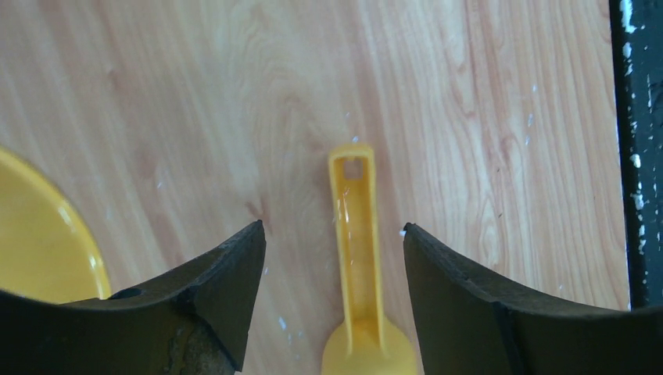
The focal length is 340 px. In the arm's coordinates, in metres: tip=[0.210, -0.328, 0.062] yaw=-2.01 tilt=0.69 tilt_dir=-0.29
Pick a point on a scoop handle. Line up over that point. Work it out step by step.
Scoop handle: at (351, 158)
Going straight down, the gripper lands at: (343, 205)
Gap right in the image: about 0.004 m
Gap up in the image: about 0.027 m
Image right, in the arm's axes = (cos(yaw), sin(yaw)) = (cos(-2.01), sin(-2.01)) = (-0.425, -0.905)
Image up, in the arm's axes = (-sin(yaw), cos(yaw)) = (0.905, -0.425)
Move = gap right * image right + gap up * image up = 0.004 * (-0.425, -0.905) + 0.027 * (0.905, -0.425) = (0.023, -0.015) m
Goal = tip + move = (0.210, -0.328) + (0.023, -0.015) = (0.233, -0.343) m
Length of the move = sqrt(0.023^2 + (-0.015)^2) = 0.027 m
Lined up before moving (within 0.02 m)? 0.027 >= 0.02, so no
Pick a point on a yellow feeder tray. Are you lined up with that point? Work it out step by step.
Yellow feeder tray: at (51, 263)
Going straight down, the gripper lands at: (343, 205)
Gap right in the image: about -0.171 m
Gap up in the image: about -0.040 m
Image right, in the arm's axes = (cos(yaw), sin(yaw)) = (cos(-2.01), sin(-2.01)) = (-0.425, -0.905)
Image up, in the arm's axes = (-sin(yaw), cos(yaw)) = (0.905, -0.425)
Move = gap right * image right + gap up * image up = -0.171 * (-0.425, -0.905) + (-0.040) * (0.905, -0.425) = (0.036, 0.172) m
Goal = tip + move = (0.210, -0.328) + (0.036, 0.172) = (0.246, -0.156) m
Length of the move = sqrt(0.036^2 + 0.172^2) = 0.176 m
Lined up (within 0.02 m)? 0.176 >= 0.02, so no
